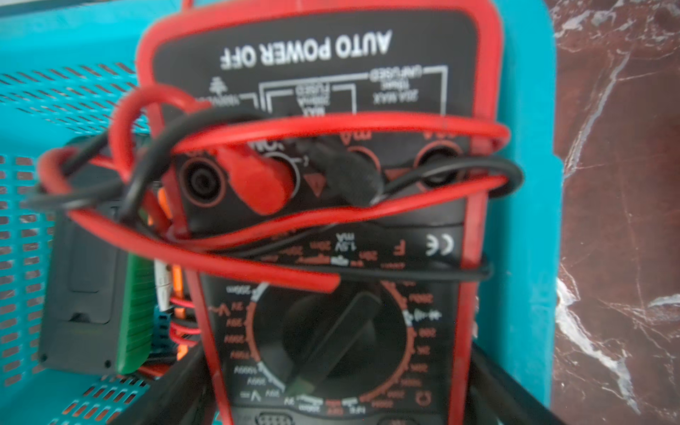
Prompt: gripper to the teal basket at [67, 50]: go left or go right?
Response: left

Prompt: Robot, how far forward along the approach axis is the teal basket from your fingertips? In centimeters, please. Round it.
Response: 7

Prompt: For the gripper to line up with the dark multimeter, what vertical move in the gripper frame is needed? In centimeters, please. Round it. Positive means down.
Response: -9

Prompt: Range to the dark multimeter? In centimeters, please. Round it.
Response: 5

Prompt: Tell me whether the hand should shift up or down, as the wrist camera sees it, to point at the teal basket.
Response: up

